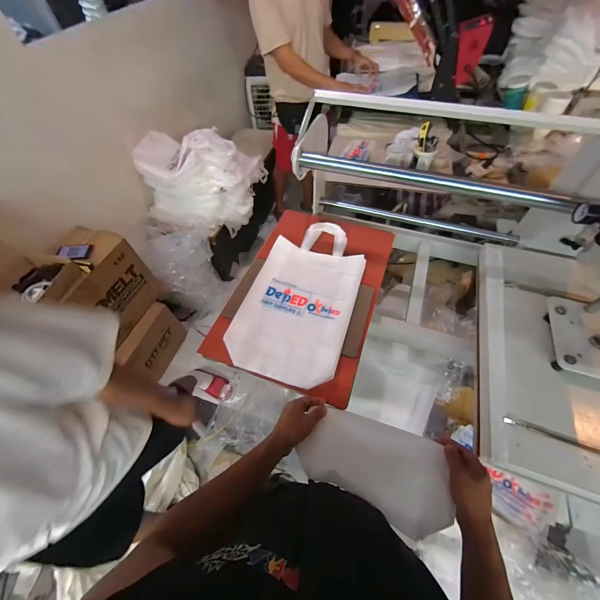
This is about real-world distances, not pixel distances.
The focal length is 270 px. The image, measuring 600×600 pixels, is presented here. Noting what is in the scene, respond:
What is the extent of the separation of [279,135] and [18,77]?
115.1 cm

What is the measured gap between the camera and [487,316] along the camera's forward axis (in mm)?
695

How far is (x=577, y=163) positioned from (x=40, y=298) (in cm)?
171.1

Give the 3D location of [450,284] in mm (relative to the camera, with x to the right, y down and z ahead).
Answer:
(853, -90, 1527)

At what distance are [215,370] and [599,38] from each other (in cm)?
262.4

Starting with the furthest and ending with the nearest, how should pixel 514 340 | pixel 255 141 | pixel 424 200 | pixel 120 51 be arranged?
pixel 255 141 → pixel 424 200 → pixel 120 51 → pixel 514 340

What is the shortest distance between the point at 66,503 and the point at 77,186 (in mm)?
1335

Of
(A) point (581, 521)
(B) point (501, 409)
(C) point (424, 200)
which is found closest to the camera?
(B) point (501, 409)

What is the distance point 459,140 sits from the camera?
1375mm

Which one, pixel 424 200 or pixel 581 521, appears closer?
pixel 581 521

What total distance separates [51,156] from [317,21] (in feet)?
4.55

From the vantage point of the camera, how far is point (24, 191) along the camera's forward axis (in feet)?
3.54

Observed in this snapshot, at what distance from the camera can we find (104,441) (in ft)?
1.94

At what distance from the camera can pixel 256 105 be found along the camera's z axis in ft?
7.86

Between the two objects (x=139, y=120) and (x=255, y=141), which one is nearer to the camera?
(x=139, y=120)

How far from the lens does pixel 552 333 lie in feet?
2.08

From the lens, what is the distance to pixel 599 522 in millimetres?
1138

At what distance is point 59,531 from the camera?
57.1cm

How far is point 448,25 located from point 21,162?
6.132ft

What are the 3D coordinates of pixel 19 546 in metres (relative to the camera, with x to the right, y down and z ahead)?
(-0.517, 0.454, 0.497)

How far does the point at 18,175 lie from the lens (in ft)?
3.42

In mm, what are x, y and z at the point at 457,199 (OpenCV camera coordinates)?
(672, -428, 1151)
